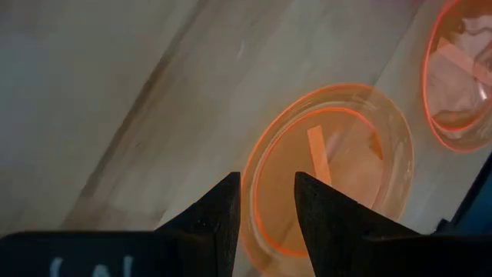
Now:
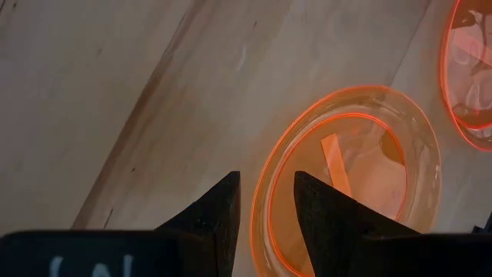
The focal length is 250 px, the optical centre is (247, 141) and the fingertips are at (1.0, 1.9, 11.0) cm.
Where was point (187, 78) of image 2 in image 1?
[190, 67]
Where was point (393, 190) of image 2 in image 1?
[370, 181]
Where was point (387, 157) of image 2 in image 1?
[366, 150]
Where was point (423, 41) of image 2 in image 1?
[407, 48]
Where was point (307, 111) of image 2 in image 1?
[296, 103]
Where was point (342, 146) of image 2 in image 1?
[326, 137]
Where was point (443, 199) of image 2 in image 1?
[413, 191]
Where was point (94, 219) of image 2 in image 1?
[100, 190]
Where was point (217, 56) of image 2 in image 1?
[218, 48]
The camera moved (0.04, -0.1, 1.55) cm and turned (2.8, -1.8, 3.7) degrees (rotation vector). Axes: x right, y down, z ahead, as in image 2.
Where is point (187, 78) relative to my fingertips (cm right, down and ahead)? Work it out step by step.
Match in image 1: (190, 67)
Lens distortion: small
Corrected for the turn = (190, 67) rotated by (-2.8, 1.8, -3.7) degrees = (195, 84)
Disparity in x = 195 - 187 = 8 px, too small to triangulate
Estimated depth ≈ 12.1 cm
Right of the camera = (x - centre x) × depth / focal length = (187 - 247) × 12.1 / 250 = -2.9 cm
Down from the camera = (y - centre y) × depth / focal length = (78 - 141) × 12.1 / 250 = -3.0 cm
From the fingertips = (right, down, depth) - fingertips = (-2.9, -3.0, 12.1) - (1.0, 1.9, 11.0) = (-3.9, -4.9, 1.1) cm
Between the fingers? no
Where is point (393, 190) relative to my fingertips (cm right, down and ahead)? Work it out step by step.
Match in image 1: (370, 181)
Lens distortion: small
Corrected for the turn = (370, 181) rotated by (-2.8, 1.8, -3.7) degrees = (384, 186)
Disparity in x = 384 - 393 = -9 px, too small to triangulate
Estimated depth ≈ 19.4 cm
Right of the camera ≈ 11.5 cm
Down from the camera ≈ 3.9 cm
From the fingertips = (right, down, depth) - fingertips = (11.5, 3.9, 19.4) - (1.0, 1.9, 11.0) = (10.5, 2.0, 8.4) cm
Between the fingers? no
